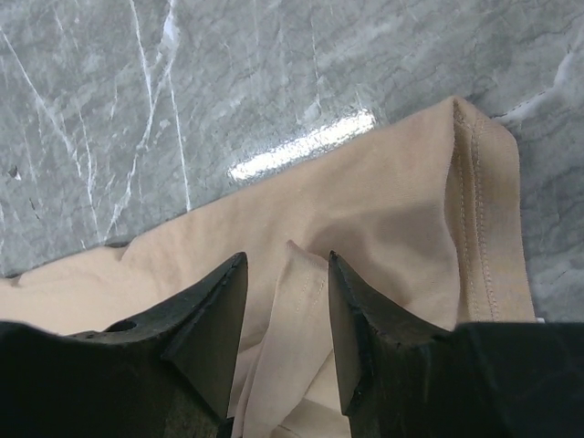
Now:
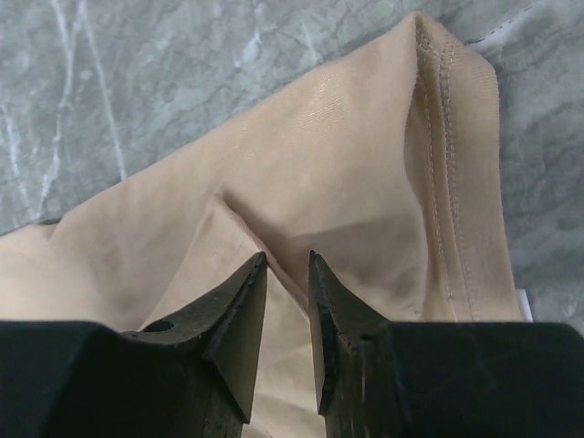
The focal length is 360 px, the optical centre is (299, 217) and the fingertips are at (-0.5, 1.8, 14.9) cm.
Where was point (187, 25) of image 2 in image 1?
[257, 89]
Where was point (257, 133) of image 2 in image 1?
[317, 181]
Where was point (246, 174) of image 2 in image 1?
[306, 213]
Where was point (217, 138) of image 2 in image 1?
[280, 182]
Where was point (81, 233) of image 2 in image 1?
[149, 256]
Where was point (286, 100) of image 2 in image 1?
[343, 156]
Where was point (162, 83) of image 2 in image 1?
[232, 133]
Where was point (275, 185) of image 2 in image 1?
[329, 223]
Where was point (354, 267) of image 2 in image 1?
[396, 294]
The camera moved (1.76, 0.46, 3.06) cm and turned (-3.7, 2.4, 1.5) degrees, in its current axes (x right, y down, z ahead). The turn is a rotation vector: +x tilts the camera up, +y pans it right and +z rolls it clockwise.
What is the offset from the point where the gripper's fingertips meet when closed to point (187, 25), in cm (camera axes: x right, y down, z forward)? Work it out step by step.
Match in image 1: (257, 89)
Lens distortion: small
Corrected for the turn = (257, 89) rotated by (3.7, -2.4, -1.5) degrees = (237, 63)
Shift in x = 237 − 187 = 50 px
Pixels from centre = 237 − 299 = -62 px
Depth = (focal length × move right − pixels from centre × move ahead) / shift = (360 × 1.76 − (-62) × 3.06) / 50 = (633.6 − (-189.72)) / 50 = 823.32 / 50 = 16.5 cm
Right of the camera = (x − centre x) × depth / focal length = (187 − 299) × 16.5 / 360 = -5.1 cm
Down from the camera = (y − centre y) × depth / focal length = (25 − 217) × 16.5 / 360 = -8.8 cm
Offset = (right, down, depth) − fingertips = (-5.1, -8.8, 16.5) − (-0.5, 1.8, 14.9) = (-4.6, -10.6, 1.6) cm
Between the fingers? no
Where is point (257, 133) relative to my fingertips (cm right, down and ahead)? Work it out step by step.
Match in image 1: (317, 181)
Lens distortion: small
Corrected for the turn = (317, 181) rotated by (3.7, -2.4, -1.5) degrees = (301, 157)
Shift in x = 301 − 257 = 44 px
Pixels from centre = 301 − 299 = 2 px
Depth = (focal length × move right − pixels from centre × move ahead) / shift = (360 × 1.76 − 2 × 3.06) / 44 = (633.6 − 6.12) / 44 = 627.48 / 44 = 14.3 cm
Right of the camera = (x − centre x) × depth / focal length = (257 − 299) × 14.3 / 360 = -1.7 cm
Down from the camera = (y − centre y) × depth / focal length = (133 − 217) × 14.3 / 360 = -3.3 cm
Offset = (right, down, depth) − fingertips = (-1.7, -3.3, 14.3) − (-0.5, 1.8, 14.9) = (-1.2, -5.1, -0.6) cm
Between the fingers? no
